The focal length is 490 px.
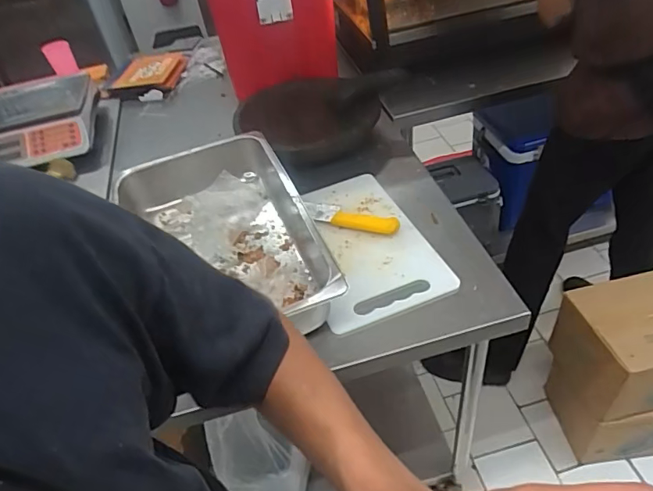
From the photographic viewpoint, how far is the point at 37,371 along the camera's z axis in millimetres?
188

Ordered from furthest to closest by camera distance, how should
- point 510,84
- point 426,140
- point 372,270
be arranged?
point 426,140 → point 510,84 → point 372,270

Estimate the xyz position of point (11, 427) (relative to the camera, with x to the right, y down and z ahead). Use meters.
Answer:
(-0.110, 0.063, 0.172)

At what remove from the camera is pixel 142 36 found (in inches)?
102.49

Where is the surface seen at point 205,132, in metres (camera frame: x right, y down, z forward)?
(-0.313, -0.291, 1.271)

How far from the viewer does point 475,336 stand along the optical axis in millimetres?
757

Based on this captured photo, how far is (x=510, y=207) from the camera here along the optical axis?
1.596 metres

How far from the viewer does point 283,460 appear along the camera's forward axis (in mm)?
1082

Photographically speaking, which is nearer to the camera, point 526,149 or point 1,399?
point 1,399

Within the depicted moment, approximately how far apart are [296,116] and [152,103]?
19.24 inches

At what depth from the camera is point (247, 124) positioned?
110.6 cm

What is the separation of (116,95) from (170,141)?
204 millimetres

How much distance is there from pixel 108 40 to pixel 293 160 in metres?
1.594

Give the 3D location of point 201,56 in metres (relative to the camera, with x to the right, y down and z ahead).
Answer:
(-0.371, -0.562, 1.470)

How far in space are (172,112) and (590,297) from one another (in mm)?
1190

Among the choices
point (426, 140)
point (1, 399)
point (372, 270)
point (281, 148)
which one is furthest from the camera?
point (426, 140)

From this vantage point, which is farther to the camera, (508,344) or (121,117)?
(508,344)

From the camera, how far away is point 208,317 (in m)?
0.328

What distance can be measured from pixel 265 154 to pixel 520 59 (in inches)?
26.28

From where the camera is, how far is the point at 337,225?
0.923 m

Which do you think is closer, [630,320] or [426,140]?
[630,320]

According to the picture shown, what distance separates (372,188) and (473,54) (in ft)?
1.699

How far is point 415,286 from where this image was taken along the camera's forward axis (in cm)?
80.9
